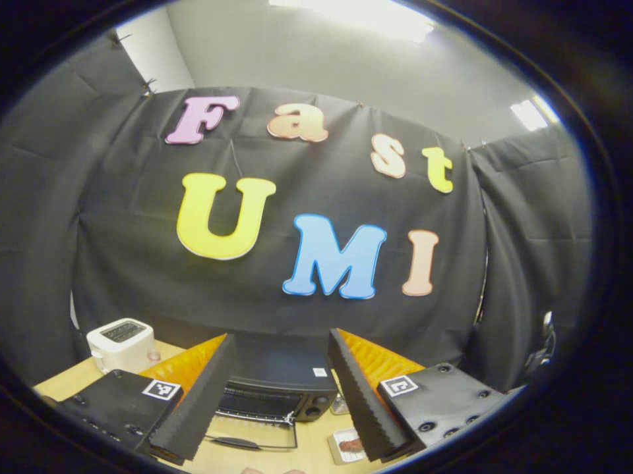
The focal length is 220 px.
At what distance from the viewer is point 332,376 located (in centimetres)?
41.3

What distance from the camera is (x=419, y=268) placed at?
2.688 ft

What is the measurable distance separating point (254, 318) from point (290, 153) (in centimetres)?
70.8

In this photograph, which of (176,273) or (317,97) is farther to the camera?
(317,97)

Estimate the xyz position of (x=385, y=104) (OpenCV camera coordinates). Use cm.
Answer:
(44.3, -85.5, 94.1)

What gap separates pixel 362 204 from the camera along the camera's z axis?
0.789m

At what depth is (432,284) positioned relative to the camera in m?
0.838

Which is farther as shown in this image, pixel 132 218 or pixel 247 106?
pixel 247 106

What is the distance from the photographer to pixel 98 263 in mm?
510

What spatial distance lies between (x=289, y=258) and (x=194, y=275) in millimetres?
343

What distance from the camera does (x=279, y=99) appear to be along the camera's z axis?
0.754 m

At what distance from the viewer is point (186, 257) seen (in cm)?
62.4

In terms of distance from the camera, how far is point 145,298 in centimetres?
57.2

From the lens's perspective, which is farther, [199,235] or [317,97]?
[317,97]

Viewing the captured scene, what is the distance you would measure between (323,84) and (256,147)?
3.899 ft

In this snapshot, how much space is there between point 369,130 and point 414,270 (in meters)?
0.711

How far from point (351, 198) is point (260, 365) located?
0.688 m

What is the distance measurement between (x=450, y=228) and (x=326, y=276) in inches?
26.65

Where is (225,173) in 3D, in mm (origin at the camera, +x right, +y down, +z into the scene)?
(-325, -270, 687)

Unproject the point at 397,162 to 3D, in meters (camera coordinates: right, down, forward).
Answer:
(0.372, -0.371, 0.839)

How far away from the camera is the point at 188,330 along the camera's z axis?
1.995 feet
